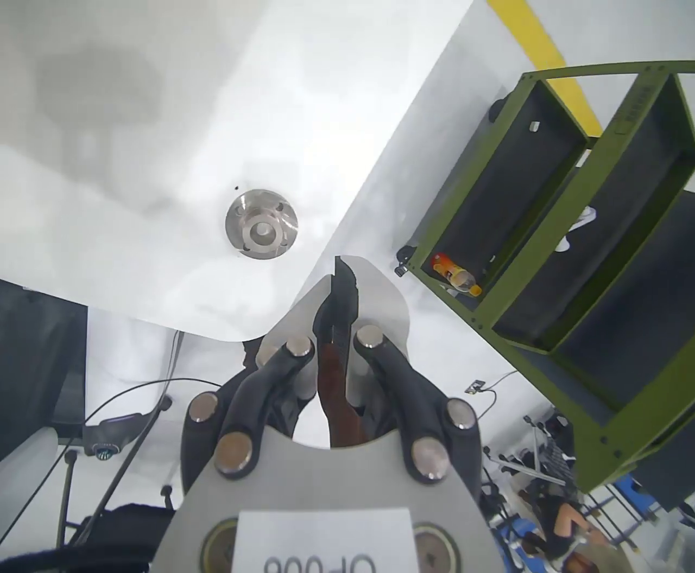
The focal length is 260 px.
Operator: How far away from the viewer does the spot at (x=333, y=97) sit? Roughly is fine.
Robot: 7 in
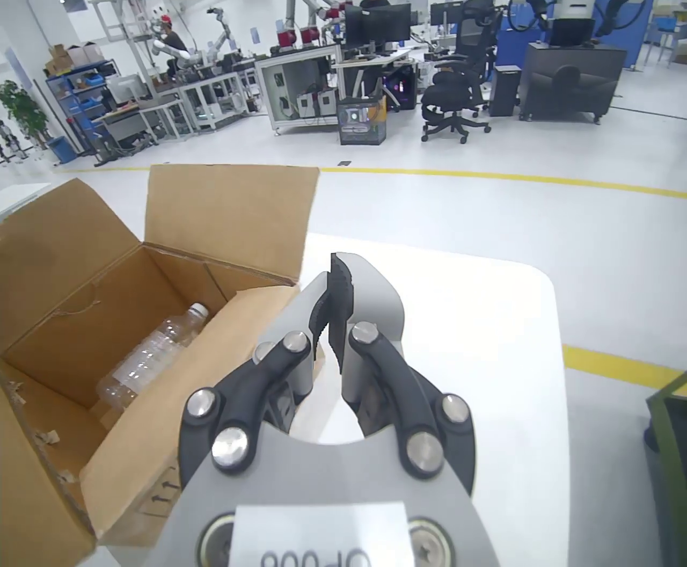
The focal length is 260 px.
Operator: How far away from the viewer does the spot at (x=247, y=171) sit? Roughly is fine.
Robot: 12 in
